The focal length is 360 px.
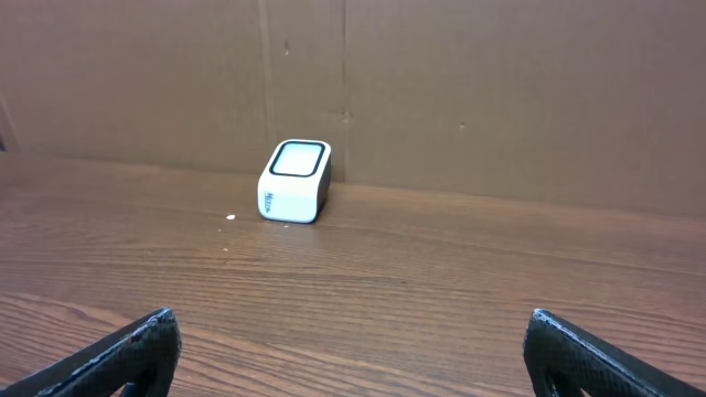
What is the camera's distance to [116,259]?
1.437ft

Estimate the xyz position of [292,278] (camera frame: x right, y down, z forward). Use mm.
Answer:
(-65, 93, 408)

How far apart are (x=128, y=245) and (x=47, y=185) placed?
0.322m

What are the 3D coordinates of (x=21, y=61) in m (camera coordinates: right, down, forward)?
(-0.672, -0.278, 0.726)

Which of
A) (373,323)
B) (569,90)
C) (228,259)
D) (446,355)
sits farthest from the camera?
(569,90)

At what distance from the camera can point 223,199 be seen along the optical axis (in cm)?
59.5

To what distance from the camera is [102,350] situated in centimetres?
6.9

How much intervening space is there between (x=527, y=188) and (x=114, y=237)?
0.627 meters

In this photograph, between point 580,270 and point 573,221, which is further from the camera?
point 573,221

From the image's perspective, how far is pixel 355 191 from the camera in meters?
0.625

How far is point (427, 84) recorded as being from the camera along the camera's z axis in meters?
0.561

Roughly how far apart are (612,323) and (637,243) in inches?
7.66

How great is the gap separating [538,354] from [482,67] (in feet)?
1.723

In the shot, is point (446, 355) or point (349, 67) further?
point (349, 67)

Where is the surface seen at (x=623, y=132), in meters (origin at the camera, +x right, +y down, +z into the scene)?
(0.405, -0.095, 0.524)

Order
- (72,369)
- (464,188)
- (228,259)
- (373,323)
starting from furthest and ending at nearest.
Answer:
(464,188) → (228,259) → (373,323) → (72,369)

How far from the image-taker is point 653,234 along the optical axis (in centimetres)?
49.6

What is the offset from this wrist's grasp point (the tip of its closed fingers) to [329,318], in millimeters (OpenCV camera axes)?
(-20, 85, 257)

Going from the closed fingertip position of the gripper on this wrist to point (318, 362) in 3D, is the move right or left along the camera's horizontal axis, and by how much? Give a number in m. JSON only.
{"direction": "left", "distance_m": 0.027}

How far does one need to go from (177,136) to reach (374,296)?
54.4 centimetres

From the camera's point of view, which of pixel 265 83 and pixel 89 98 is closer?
pixel 265 83

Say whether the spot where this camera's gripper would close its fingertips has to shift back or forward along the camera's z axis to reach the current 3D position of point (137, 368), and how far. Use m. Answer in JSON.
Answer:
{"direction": "back", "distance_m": 0.017}

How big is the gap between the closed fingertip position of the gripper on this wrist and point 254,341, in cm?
26.4

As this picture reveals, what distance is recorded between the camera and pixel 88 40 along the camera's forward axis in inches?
26.46

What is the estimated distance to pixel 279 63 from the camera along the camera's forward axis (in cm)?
60.3

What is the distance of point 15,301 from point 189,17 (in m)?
0.487

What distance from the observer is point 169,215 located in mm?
542
